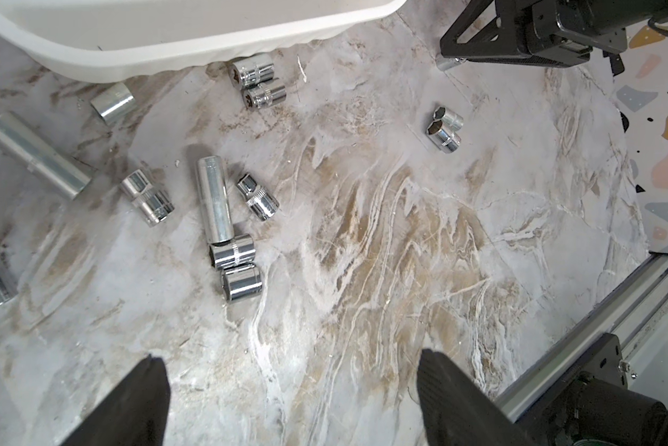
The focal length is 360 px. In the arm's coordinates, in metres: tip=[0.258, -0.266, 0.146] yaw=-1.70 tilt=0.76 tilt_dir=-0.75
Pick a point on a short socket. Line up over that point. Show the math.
Short socket: pixel (263, 203)
Spot straight below the gripper: (188, 289)
Offset right in the image ~ 0.042 m
Offset up in the image ~ 0.047 m
Image right, in the arm's axes = (cos(yaw), sin(yaw)) = (cos(-1.70), sin(-1.70)) = (-0.129, -0.992)
Image up, in the arm's axes = (-sin(yaw), cos(yaw)) = (0.992, -0.129)
Move = offset right * image right + offset up * image up = 0.042 * (-0.129, -0.992) + 0.047 * (0.992, -0.129) = (0.041, -0.048) m
Target = tip + move = (0.258, -0.266) + (0.041, -0.048) = (0.299, -0.314) m
Distance to move = sqrt(0.041**2 + (-0.048)**2) = 0.063 m
Lined up to begin with (within 0.02 m)? 0.063 >= 0.02, so no
